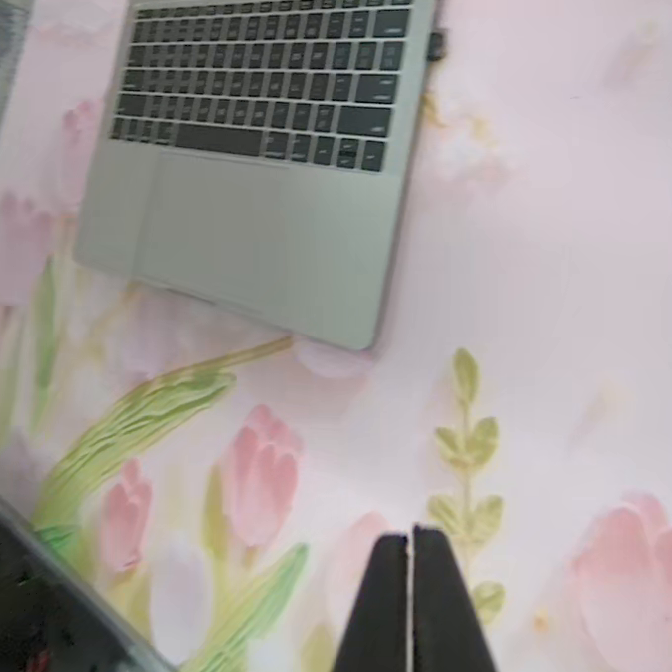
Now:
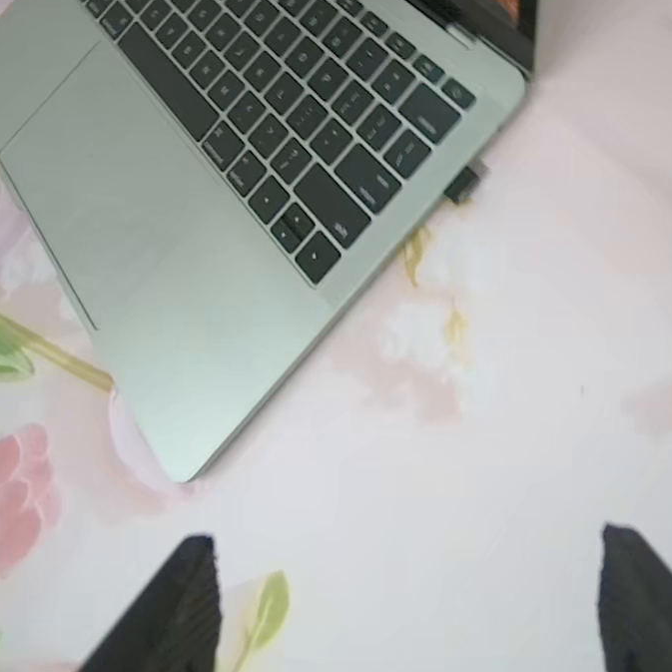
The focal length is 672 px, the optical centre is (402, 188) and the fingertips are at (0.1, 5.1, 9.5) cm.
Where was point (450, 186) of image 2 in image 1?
[429, 53]
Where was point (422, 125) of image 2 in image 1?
[391, 32]
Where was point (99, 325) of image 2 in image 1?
[261, 310]
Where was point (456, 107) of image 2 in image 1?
[405, 6]
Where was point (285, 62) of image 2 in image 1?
[286, 68]
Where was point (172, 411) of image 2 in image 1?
[337, 311]
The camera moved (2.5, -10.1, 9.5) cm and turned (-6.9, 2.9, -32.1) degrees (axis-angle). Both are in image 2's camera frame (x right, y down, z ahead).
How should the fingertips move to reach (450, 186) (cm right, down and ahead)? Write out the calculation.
Match in image 1: (429, 53)
Lens distortion: small
Without the rotation = (429, 53) rotated by (6.9, -2.9, 32.1) degrees = (489, -2)
Parallax in y = -2 - 186 = -188 px
Pixels from centre = -2 - 188 = -190 px
Depth = (focal length * move down - pixels from centre * move ahead) / parallax = (672 * (-10.1) - (-190) * 9.5) / (-188) = (-6787.2 - (-1805)) / (-188) = -4982.2 / (-188) = 26.5 cm
Right of the camera = (x - centre x) * depth / focal length = (450 - 402) * 26.5 / 672 = 1.9 cm
Down from the camera = (y - centre y) * depth / focal length = (186 - 188) * 26.5 / 672 = -0.1 cm
Offset = (right, down, depth) - fingertips = (1.9, -0.1, 26.5) - (0.1, 5.1, 9.5) = (1.8, -5.2, 17.0) cm
Would closing now pinch that exact spot? no
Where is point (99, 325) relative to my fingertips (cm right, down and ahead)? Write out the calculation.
Match in image 1: (261, 310)
Lens distortion: small
Without the rotation = (261, 310) rotated by (6.9, -2.9, 32.1) degrees = (206, 130)
Parallax in y = 130 - 325 = -195 px
Pixels from centre = 130 - 188 = -58 px
Depth = (focal length * move down - pixels from centre * move ahead) / parallax = (672 * (-10.1) - (-58) * 9.5) / (-195) = (-6787.2 - (-551)) / (-195) = -6236.2 / (-195) = 32.0 cm
Right of the camera ~ -14.5 cm
Down from the camera ~ 6.1 cm
Offset = (right, down, depth) - fingertips = (-14.5, 6.1, 32.0) - (0.1, 5.1, 9.5) = (-14.6, 1.0, 22.5) cm
Would closing now pinch that exact spot? no
